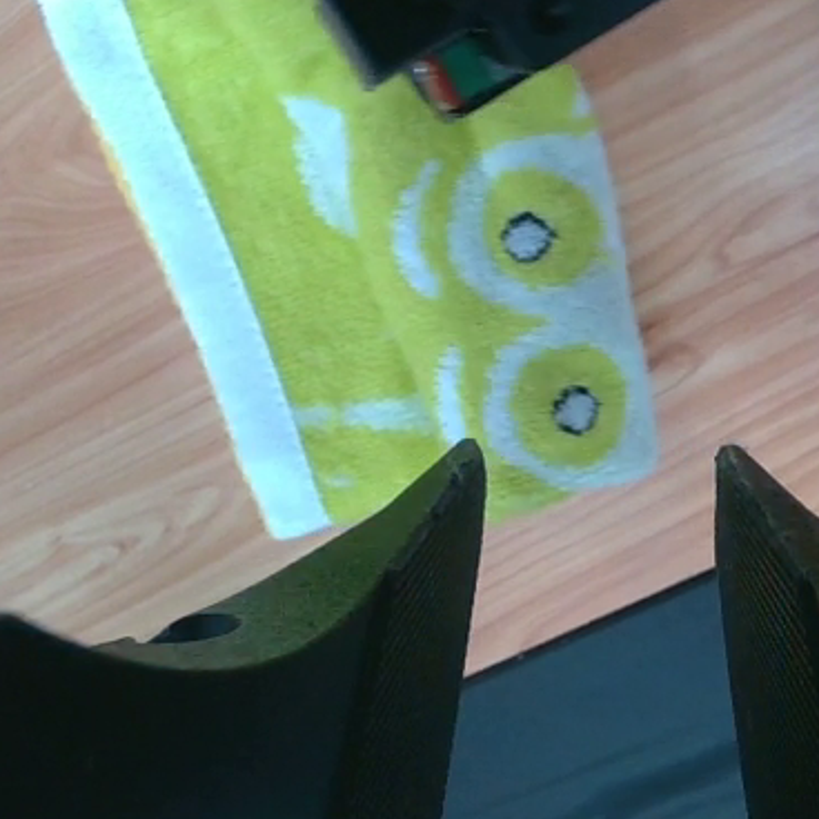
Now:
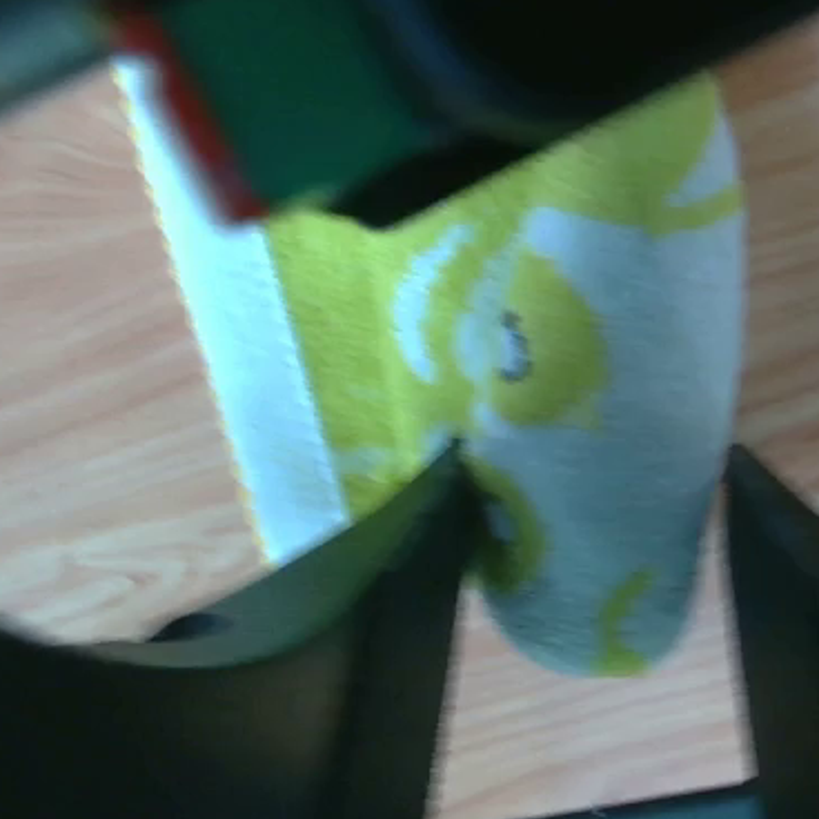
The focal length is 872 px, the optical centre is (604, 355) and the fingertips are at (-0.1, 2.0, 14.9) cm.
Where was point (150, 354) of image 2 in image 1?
[120, 353]
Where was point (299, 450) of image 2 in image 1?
[272, 410]
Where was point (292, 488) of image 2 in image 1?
[270, 439]
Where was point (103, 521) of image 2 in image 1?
[86, 501]
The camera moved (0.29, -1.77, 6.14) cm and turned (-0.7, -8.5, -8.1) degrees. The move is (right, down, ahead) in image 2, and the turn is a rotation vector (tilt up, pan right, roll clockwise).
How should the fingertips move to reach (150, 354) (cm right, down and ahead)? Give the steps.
Match in image 1: (120, 353)
Lens distortion: small
With the camera's turn undone = (120, 353) rotated by (0.7, 8.5, 8.1) degrees = (282, 288)
Parallax in x = 282 - 150 = 132 px
Pixels from centre = 282 - 604 = -322 px
Depth = (focal length · move right - pixels from centre · move ahead) / parallax = (872 · 0.29 - (-322) · 6.14) / 132 = (252.88 - (-1977.08)) / 132 = 2229.96 / 132 = 16.9 cm
Right of the camera = (x - centre x) · depth / focal length = (150 - 604) · 16.9 / 872 = -8.8 cm
Down from the camera = (y - centre y) · depth / focal length = (354 - 355) · 16.9 / 872 = 0.0 cm
From the fingertips = (right, down, depth) - fingertips = (-8.8, 0.0, 16.9) - (-0.1, 2.0, 14.9) = (-8.7, -2.0, 2.0) cm
If I closed now, would that point be between the fingertips? no
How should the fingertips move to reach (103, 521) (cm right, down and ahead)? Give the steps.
Match in image 1: (86, 501)
Lens distortion: small
With the camera's turn undone = (86, 501) rotated by (0.7, 8.5, 8.1) degrees = (235, 420)
Parallax in x = 235 - 103 = 132 px
Pixels from centre = 235 - 604 = -369 px
Depth = (focal length · move right - pixels from centre · move ahead) / parallax = (872 · 0.29 - (-369) · 6.14) / 132 = (252.88 - (-2265.66)) / 132 = 2518.54 / 132 = 19.1 cm
Right of the camera = (x - centre x) · depth / focal length = (103 - 604) · 19.1 / 872 = -11.0 cm
Down from the camera = (y - centre y) · depth / focal length = (521 - 355) · 19.1 / 872 = 3.6 cm
From the fingertips = (right, down, depth) - fingertips = (-11.0, 3.6, 19.1) - (-0.1, 2.0, 14.9) = (-10.9, 1.6, 4.2) cm
If I closed now, would that point be between the fingertips? no
